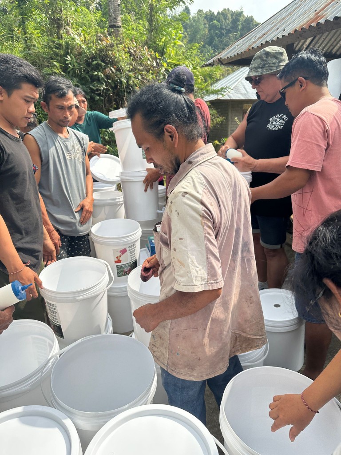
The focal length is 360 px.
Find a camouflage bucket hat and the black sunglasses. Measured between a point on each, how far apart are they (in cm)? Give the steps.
Camouflage bucket hat: at (267, 61), depth ≈ 226.4 cm
Black sunglasses: at (289, 85), depth ≈ 188.7 cm
Offset across the image ≈ 29.6 cm
Depth offset = 226.4 - 188.7 = 37.7 cm
Straight-line distance = sqrt(offset across the image^2 + depth offset^2) = sqrt(29.6^2 + 37.7^2) = 47.9 cm
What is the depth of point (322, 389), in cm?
115.7
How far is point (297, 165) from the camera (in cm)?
171.5
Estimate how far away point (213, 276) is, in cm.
116.8
